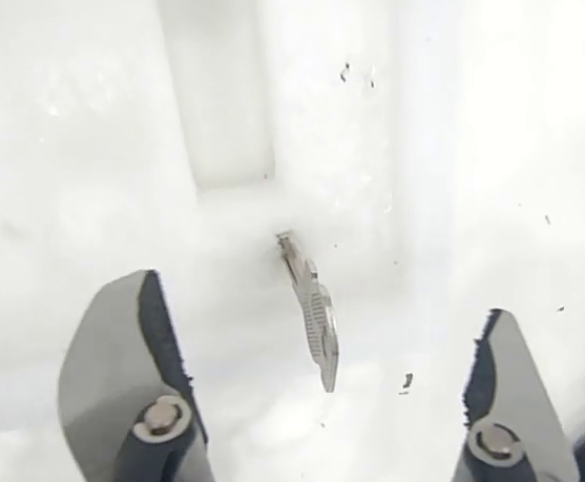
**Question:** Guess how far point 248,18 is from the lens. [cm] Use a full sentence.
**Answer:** From the viewpoint of this photo, point 248,18 is 12.9 centimeters away.

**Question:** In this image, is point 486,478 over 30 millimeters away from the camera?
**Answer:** yes

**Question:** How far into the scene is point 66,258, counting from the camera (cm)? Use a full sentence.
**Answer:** Measured from the camera, point 66,258 is 13.7 centimeters away.

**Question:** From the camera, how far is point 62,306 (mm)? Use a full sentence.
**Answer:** From the viewpoint of this photo, point 62,306 is 140 millimeters away.

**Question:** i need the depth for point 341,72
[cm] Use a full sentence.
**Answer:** Point 341,72 appears at a camera distance of 13.0 centimeters.

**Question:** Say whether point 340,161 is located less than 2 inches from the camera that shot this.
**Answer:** no

